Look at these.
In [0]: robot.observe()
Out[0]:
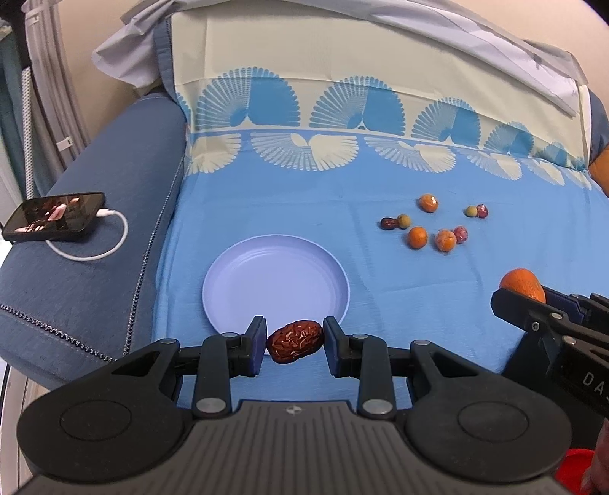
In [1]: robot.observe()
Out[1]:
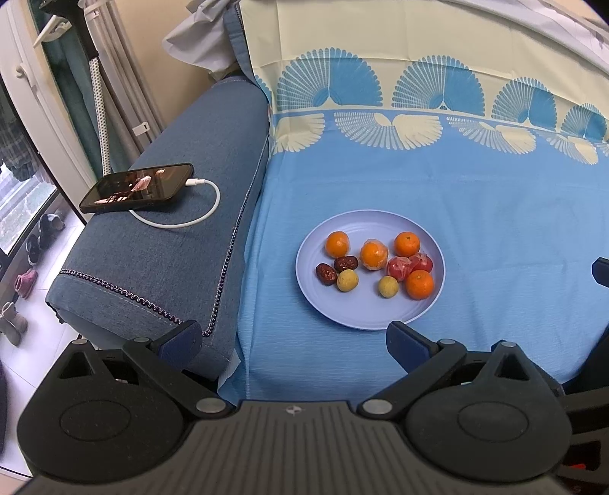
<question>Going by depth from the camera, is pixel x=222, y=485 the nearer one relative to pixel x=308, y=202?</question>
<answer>Yes</answer>
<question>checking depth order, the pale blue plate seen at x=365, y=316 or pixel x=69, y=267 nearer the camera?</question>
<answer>Pixel x=69, y=267</answer>
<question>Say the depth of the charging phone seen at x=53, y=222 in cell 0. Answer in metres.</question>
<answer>0.245 m</answer>
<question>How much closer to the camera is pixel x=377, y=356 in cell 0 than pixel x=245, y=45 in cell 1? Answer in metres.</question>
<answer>0.484 m</answer>
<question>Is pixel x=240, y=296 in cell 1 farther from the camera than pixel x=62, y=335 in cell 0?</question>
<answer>Yes</answer>
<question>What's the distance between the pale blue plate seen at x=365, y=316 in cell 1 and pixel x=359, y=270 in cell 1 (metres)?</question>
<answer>0.070 m</answer>
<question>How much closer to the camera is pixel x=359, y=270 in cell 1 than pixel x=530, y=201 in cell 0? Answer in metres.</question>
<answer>0.209 m</answer>
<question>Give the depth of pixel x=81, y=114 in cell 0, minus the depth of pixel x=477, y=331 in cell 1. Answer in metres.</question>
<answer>0.431 m</answer>
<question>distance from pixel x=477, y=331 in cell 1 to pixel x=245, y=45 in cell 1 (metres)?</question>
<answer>0.775 m</answer>
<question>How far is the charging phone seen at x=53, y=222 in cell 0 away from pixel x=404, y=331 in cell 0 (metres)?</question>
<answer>0.479 m</answer>
